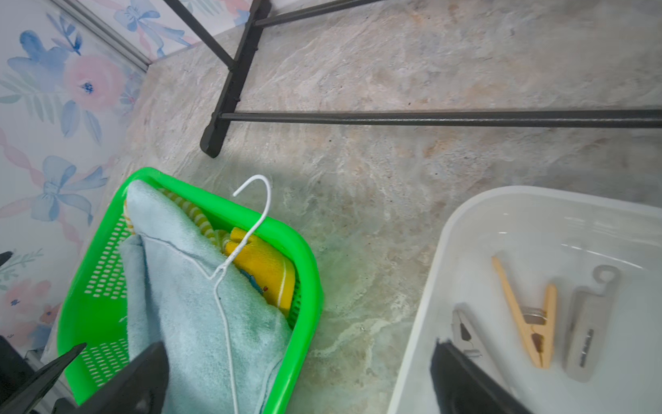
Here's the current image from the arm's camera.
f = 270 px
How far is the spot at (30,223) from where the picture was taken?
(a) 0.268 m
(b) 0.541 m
(b) 0.541 m
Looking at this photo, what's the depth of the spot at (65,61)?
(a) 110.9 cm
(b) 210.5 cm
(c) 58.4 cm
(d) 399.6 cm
(c) 58.4 cm
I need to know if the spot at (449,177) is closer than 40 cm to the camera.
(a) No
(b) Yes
(b) Yes
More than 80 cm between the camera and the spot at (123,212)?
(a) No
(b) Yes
(a) No
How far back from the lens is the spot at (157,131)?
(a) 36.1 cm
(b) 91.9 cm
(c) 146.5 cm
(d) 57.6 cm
(d) 57.6 cm
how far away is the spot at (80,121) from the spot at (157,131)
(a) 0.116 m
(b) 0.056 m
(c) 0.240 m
(c) 0.240 m
